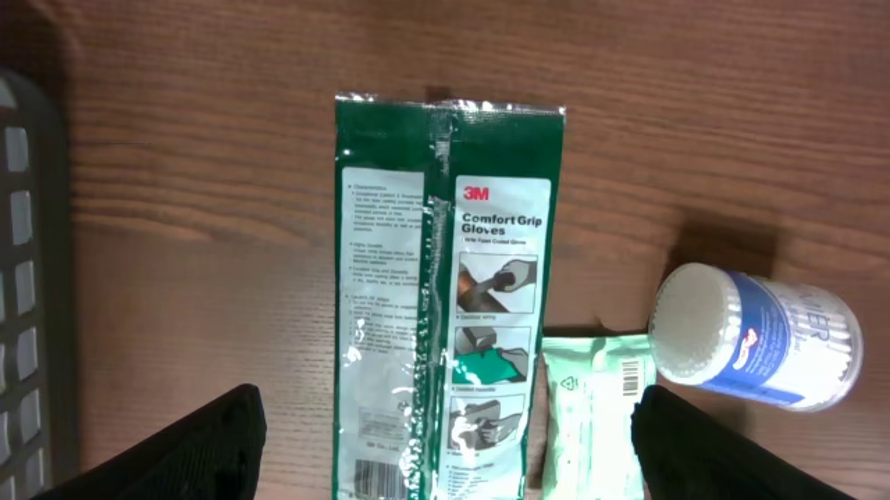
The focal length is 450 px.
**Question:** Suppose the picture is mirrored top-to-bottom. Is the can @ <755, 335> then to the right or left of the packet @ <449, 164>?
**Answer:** Right.

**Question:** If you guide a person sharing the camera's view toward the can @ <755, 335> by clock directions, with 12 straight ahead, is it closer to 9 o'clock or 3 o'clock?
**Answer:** 3 o'clock.

